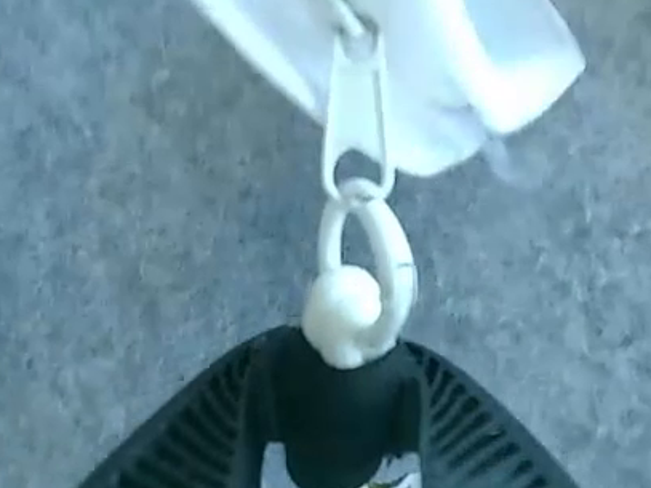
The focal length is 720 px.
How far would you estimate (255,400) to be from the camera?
0.11 metres

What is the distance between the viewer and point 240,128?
255 mm

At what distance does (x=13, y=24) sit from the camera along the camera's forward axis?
27.3 cm

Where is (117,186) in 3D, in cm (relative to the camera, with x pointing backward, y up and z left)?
(-24.6, 1.9, 6.9)

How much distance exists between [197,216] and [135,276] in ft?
0.09

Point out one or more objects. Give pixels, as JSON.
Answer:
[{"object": "pull cord", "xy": [339, 301]}]

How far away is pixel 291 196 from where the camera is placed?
244mm

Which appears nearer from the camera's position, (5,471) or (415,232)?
(5,471)

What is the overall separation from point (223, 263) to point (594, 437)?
0.413 feet

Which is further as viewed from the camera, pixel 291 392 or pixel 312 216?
pixel 312 216

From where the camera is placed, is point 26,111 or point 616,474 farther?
point 26,111

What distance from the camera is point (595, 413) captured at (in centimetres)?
21.5

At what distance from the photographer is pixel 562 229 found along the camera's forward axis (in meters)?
0.24

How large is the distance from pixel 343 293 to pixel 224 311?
12.4 centimetres

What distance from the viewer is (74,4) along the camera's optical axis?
277 millimetres

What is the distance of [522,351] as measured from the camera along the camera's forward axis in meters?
0.22

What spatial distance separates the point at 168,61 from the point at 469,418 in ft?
0.67

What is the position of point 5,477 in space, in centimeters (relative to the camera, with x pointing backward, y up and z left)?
(-20.9, -6.4, 8.8)
